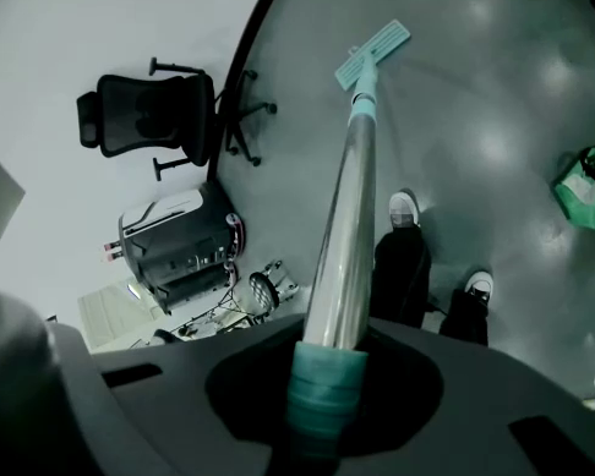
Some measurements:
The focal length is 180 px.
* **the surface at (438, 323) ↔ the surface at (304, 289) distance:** 932 millimeters
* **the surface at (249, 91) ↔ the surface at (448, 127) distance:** 1331 millimeters
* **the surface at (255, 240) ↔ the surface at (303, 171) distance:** 908 millimeters
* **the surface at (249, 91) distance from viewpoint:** 1133 millimeters
